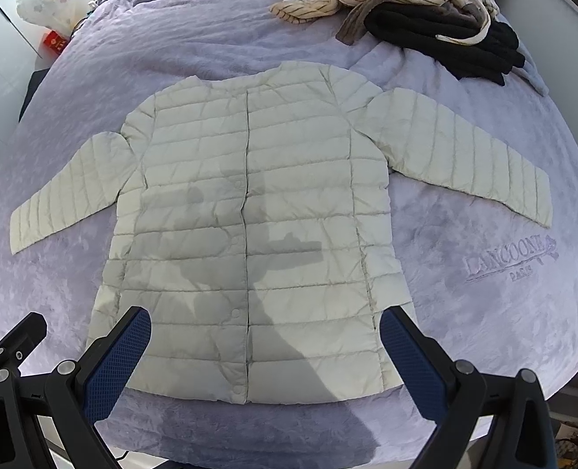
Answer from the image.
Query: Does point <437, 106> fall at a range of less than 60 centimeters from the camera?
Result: Yes
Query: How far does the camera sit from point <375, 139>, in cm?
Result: Roughly 29.4 centimeters from the viewpoint.
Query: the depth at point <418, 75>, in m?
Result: It's 0.342 meters away.
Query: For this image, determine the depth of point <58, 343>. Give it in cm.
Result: It's about 26.9 centimeters away.
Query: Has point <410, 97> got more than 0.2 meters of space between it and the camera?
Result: Yes
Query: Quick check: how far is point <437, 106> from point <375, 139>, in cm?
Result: My estimate is 11.7 centimeters.
